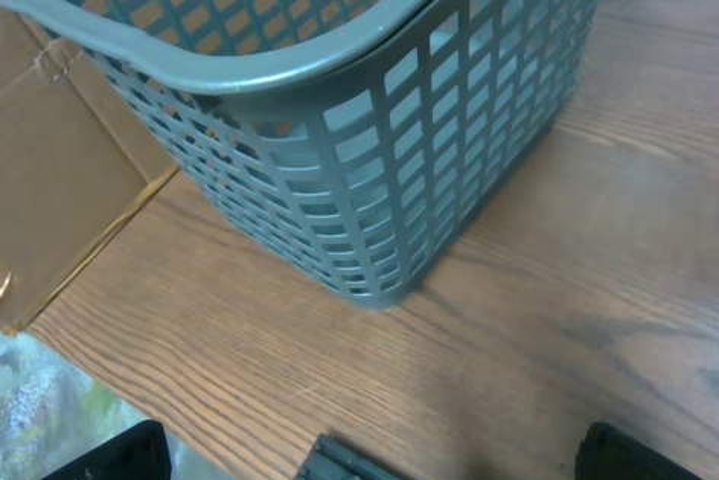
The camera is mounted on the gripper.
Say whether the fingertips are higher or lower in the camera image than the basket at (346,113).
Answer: The fingertips are lower in the camera image.
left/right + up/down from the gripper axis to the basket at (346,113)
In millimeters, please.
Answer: It's 10mm left and 37mm up.
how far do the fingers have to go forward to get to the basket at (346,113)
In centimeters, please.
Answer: About 17.2cm, forward only.
